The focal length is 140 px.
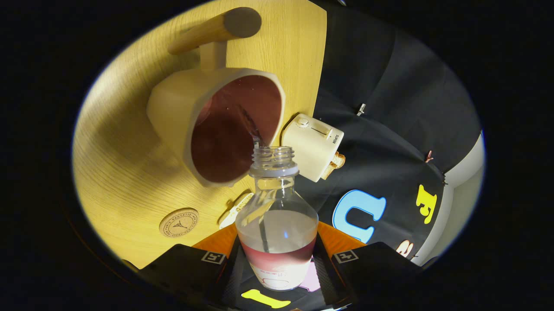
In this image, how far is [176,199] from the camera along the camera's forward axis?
171 millimetres

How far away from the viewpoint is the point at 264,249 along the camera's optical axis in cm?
8.0

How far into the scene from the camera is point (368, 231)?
54.7 centimetres

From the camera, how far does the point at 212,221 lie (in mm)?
295

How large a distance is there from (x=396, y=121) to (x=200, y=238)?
1.347 meters

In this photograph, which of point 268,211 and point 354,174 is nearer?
point 268,211

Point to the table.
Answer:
(121,172)

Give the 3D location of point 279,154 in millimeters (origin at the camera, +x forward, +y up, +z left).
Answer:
(89, 5, 1)

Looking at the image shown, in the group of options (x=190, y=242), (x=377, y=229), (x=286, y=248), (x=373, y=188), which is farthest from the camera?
(x=373, y=188)

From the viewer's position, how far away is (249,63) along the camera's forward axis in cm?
16.6

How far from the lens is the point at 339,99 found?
95.7 cm

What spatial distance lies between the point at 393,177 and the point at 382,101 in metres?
0.634

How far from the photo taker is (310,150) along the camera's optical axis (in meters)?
0.368

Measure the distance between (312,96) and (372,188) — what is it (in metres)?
0.639

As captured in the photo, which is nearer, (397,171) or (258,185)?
(258,185)

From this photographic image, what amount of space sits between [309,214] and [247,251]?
0.061m

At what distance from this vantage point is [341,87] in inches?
33.95

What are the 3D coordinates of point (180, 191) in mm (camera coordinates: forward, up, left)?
(177, -56, 157)
